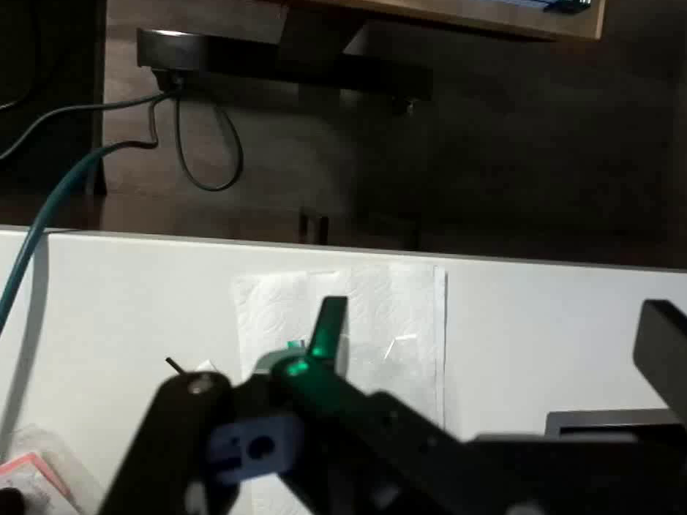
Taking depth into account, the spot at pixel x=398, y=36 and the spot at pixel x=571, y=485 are 54.4 inches apart.
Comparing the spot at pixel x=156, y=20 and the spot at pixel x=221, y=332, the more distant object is the spot at pixel x=156, y=20.
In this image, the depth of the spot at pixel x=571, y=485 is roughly 3.2 inches.
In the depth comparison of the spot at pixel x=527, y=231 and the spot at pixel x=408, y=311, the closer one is the spot at pixel x=408, y=311.
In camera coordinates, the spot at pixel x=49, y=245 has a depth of 17.1 inches.
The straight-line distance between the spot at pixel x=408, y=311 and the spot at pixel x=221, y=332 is 6.5 inches.
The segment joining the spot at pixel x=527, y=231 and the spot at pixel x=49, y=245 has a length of 50.5 inches.
